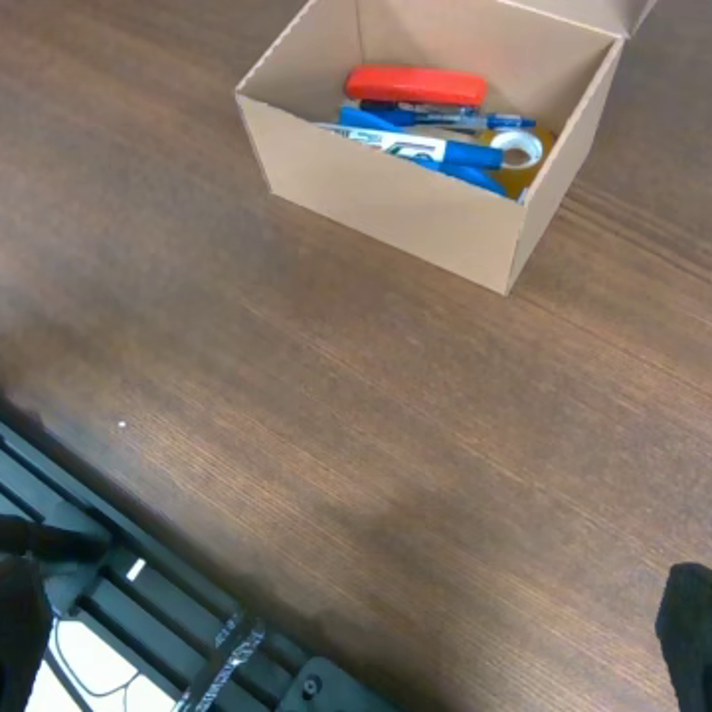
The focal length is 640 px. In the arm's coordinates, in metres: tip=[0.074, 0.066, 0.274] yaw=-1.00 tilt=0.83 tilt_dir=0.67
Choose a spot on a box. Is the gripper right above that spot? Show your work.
Box: pixel (540, 46)
Spot straight below the gripper: (412, 615)
Error right in the picture ≈ 0.094 m
Error up in the picture ≈ 0.333 m
Picture right, in the arm's axes = (cos(yaw), sin(yaw)) = (cos(-1.00), sin(-1.00)) = (0.540, -0.841)
Picture up, in the arm's axes = (-sin(yaw), cos(yaw)) = (0.841, 0.540)
Move = error right × picture right + error up × picture up = 0.094 × (0.540, -0.841) + 0.333 × (0.841, 0.540) = (0.331, 0.101) m
Goal = tip + move = (0.074, 0.066) + (0.331, 0.101) = (0.405, 0.167) m
Distance to move = √(0.331² + 0.101²) = 0.346 m
Lined up (within 0.02 m)? 0.346 ≥ 0.02, so no
